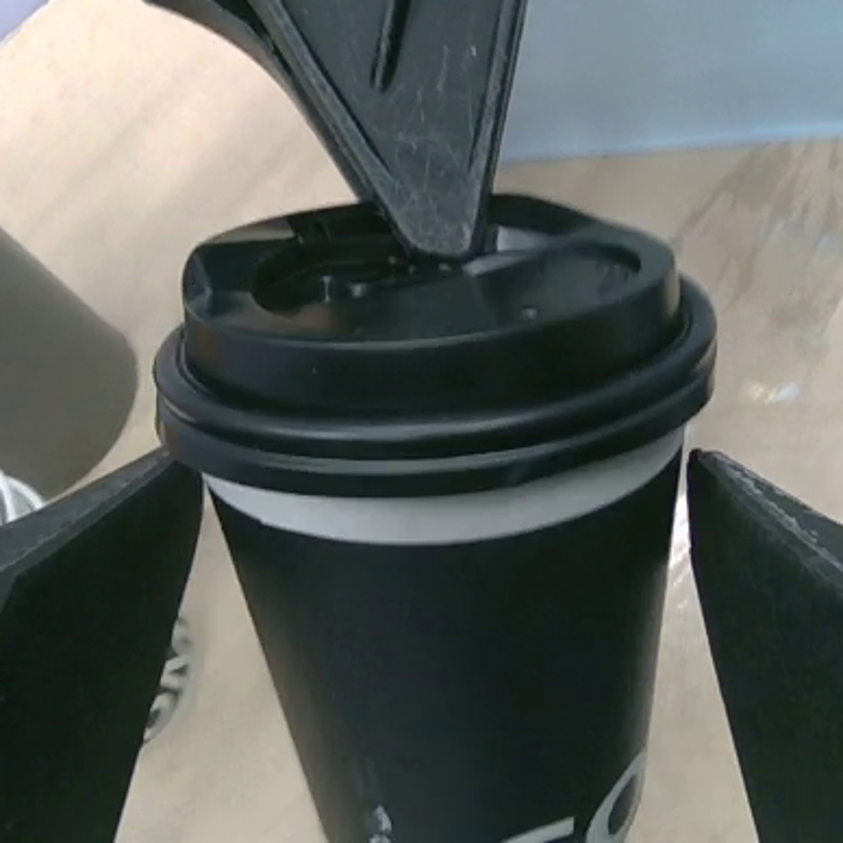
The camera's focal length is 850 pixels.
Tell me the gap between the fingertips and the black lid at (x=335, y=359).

0.052 metres

